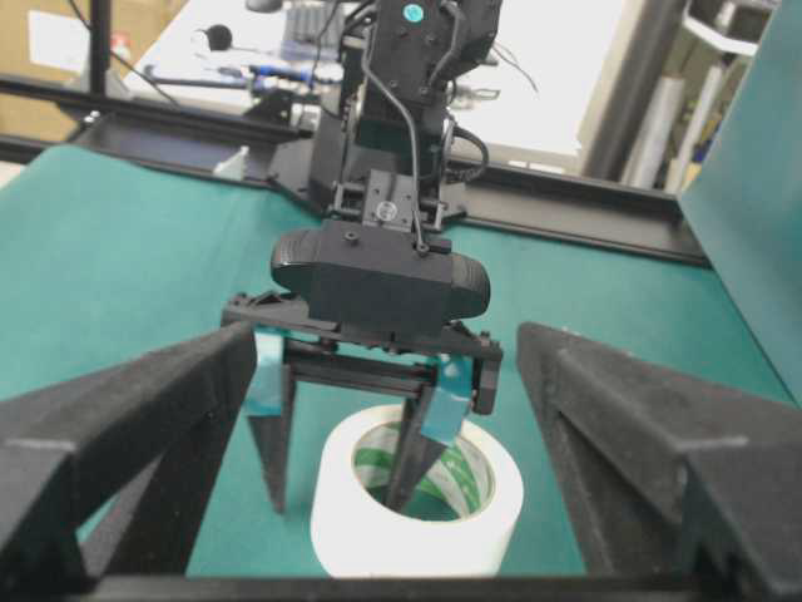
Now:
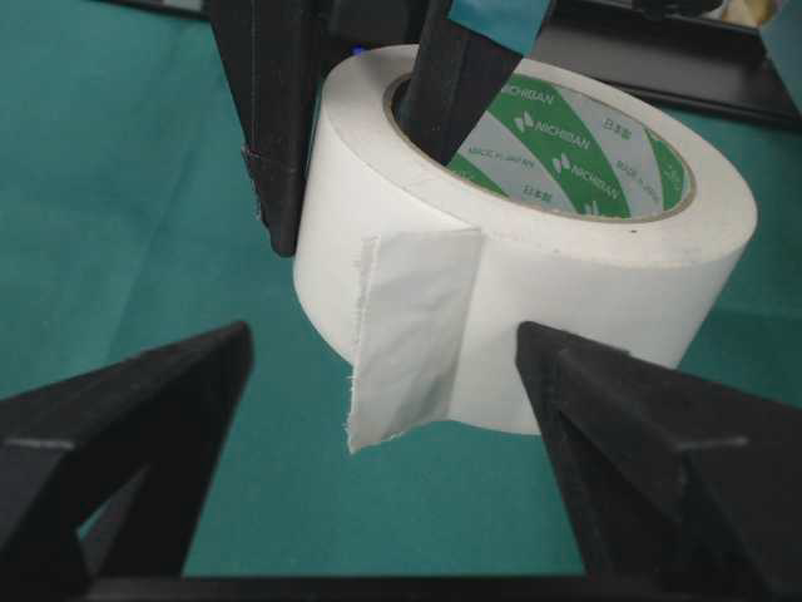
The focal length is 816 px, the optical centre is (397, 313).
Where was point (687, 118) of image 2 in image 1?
[620, 259]
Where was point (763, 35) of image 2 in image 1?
[681, 201]
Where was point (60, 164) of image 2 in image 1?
[147, 282]
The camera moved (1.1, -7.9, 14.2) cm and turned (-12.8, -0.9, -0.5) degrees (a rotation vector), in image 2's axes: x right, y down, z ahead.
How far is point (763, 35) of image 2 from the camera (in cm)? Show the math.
Match in image 1: (681, 201)
Lens distortion: small
With the camera's turn undone = (681, 201) rotated by (12.8, 0.9, 0.5) degrees = (714, 8)
Shift in x = 714 − 763 = -49 px
Pixels from centre = 714 − 397 = 317 px
Depth = (focal length × move right − pixels from centre × move ahead) / shift = (816 × 1.1 − 317 × 14.2) / (-49) = (897.6 − 4501.4) / (-49) = -3603.8 / (-49) = 73.5 cm
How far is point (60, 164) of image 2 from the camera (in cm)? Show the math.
Match in image 1: (147, 282)
Lens distortion: small
With the camera's turn undone = (147, 282) rotated by (12.8, 0.9, 0.5) degrees = (154, 93)
Shift in x = 154 − 60 = 94 px
Pixels from centre = 154 − 397 = -243 px
Depth = (focal length × move right − pixels from centre × move ahead) / shift = (816 × 1.1 − (-243) × 14.2) / 94 = (897.6 − (-3450.6)) / 94 = 4348.2 / 94 = 46.3 cm
